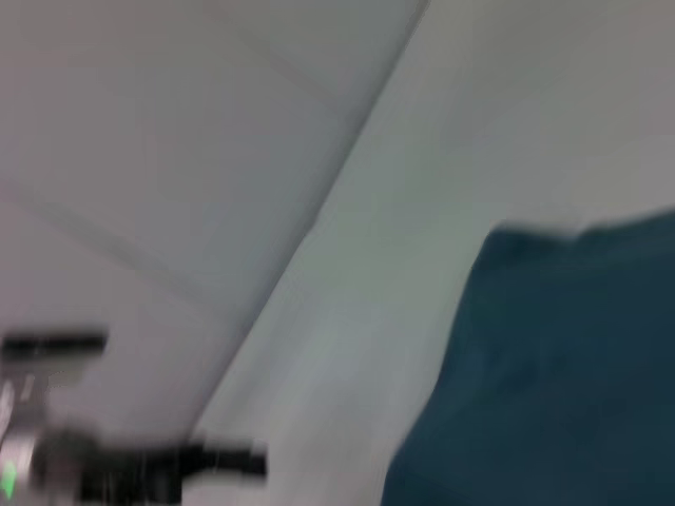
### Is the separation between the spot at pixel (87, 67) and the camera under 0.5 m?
Nope.

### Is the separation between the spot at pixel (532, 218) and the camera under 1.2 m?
Yep.

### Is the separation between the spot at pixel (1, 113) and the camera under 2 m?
Yep.

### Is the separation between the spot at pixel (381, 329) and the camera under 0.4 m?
Nope.

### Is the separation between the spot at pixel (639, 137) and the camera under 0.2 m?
Nope.

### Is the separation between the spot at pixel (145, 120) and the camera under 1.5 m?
Yep.

